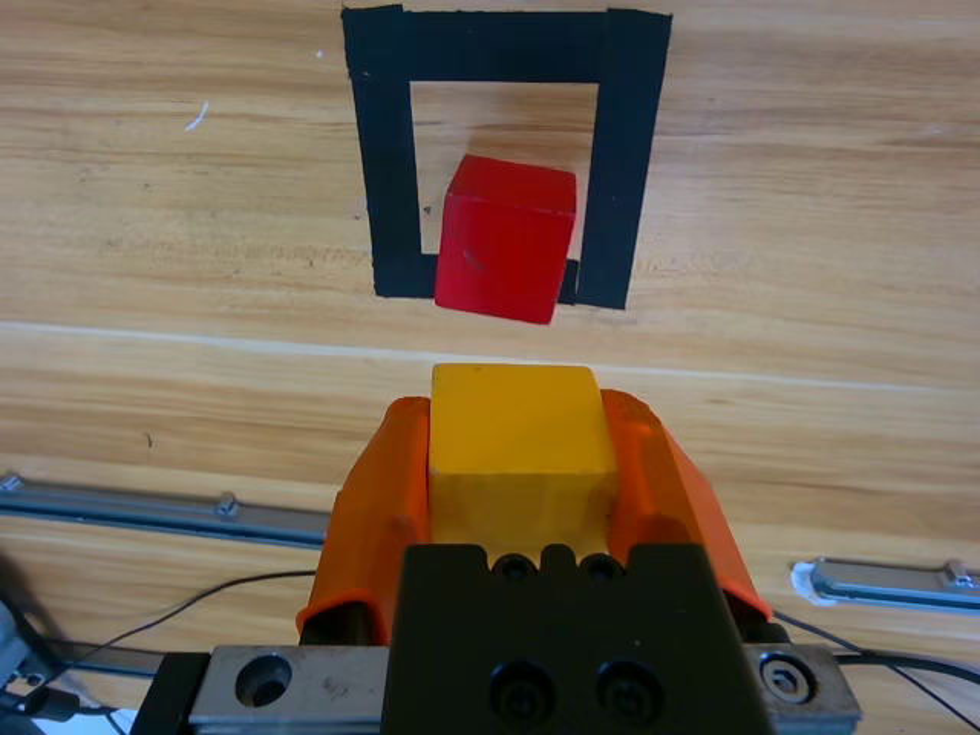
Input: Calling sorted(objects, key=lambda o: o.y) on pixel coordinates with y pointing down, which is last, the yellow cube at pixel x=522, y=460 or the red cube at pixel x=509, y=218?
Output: the yellow cube
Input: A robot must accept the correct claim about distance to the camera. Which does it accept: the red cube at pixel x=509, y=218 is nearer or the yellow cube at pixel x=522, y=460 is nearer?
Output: the yellow cube is nearer
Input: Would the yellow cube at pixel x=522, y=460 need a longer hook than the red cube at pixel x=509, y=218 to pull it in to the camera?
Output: no
